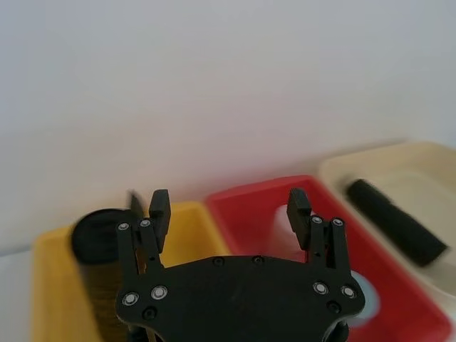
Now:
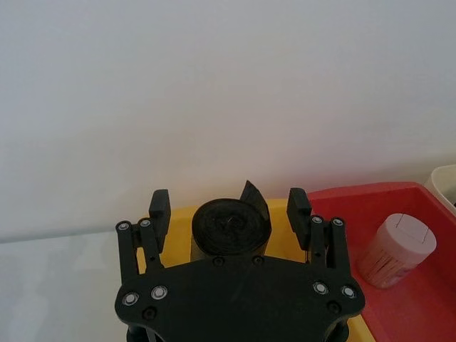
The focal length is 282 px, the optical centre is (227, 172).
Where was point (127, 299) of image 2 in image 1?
on the gripper
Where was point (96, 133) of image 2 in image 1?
out of view
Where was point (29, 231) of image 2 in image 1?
out of view
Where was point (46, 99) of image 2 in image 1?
out of view
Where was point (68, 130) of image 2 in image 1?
out of view
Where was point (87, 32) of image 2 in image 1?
out of view
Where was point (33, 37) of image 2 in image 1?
out of view
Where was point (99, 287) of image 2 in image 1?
out of view
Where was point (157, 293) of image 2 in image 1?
on the gripper
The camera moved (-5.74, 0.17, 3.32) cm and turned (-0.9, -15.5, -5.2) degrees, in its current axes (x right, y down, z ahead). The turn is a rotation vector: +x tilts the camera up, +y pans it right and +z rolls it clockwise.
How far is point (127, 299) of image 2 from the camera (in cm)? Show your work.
Same point in image 1: it moves with the camera, so can't triangulate
Depth by eye ≈ 10.6 cm
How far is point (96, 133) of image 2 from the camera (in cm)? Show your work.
Same point in image 1: out of view, so can't triangulate
Depth by eye ≈ 26.8 cm
